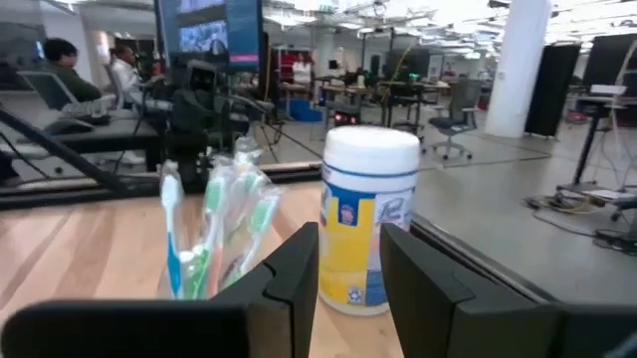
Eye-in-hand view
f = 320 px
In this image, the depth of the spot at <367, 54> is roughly 5.91 m.
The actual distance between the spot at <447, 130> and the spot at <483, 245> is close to 2.69 m.
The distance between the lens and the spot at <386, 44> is 5.84 m.
